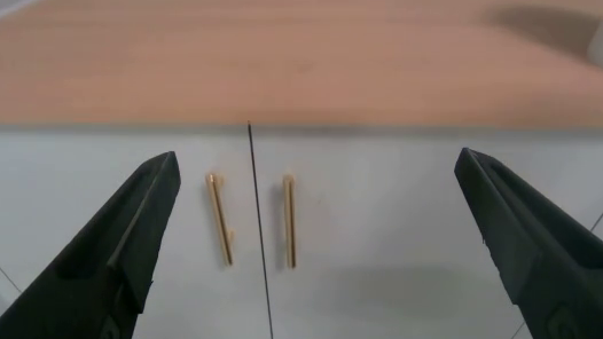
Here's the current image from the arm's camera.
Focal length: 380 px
Q1. the depth at the spot at pixel column 72, row 170 (metres)? No need to be exact.
A1. 0.41 m

Q2. Which is closer: the spot at pixel column 507, row 95, the spot at pixel column 193, row 294?
A2. the spot at pixel column 507, row 95

Q3. Next: the spot at pixel column 37, row 204 or the spot at pixel column 150, row 88, which is closer to the camera?
A3. the spot at pixel column 150, row 88

Q4. what is distance of the spot at pixel column 24, row 189 to the camera
Measure in metres. No need to be exact.
A4. 0.43 m

Q5. Checking: how far is the spot at pixel column 533, row 85 from my camera right now (metres)? No need to be exact.
A5. 0.39 m

Q6. Compute the norm of the vector from the spot at pixel column 37, row 204 to the spot at pixel column 150, row 88. Measure in metres. No need to be exact.
A6. 0.22 m

